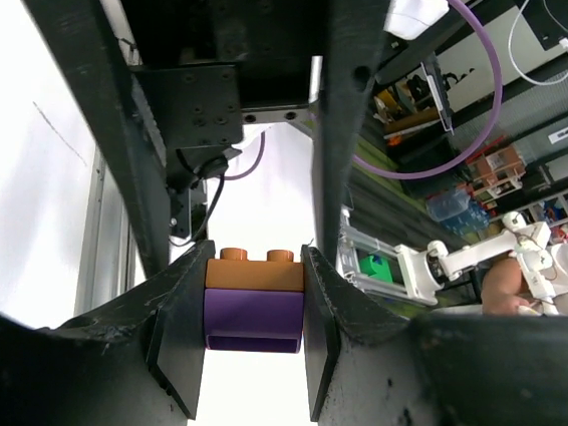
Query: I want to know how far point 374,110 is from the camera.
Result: About 468.4 cm from the camera.
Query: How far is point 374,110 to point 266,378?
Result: They're about 448.0 cm apart.
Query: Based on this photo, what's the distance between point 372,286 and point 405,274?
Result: Around 19.6 cm.
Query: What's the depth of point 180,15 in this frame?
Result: 15.0 cm.
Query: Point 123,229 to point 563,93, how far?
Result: My estimate is 482.4 cm.
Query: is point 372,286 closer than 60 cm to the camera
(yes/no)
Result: No
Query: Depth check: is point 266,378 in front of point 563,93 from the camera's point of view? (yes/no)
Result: Yes
